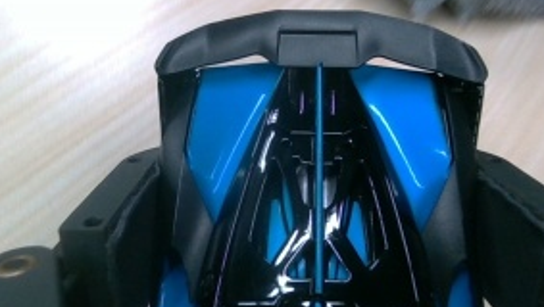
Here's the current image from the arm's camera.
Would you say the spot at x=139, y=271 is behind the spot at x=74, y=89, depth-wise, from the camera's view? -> Nope
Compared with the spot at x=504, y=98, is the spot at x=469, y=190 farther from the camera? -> Nope
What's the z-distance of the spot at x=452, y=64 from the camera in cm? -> About 8.1 cm
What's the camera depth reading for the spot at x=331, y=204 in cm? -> About 7.8 cm
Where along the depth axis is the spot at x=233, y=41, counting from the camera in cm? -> About 8.2 cm
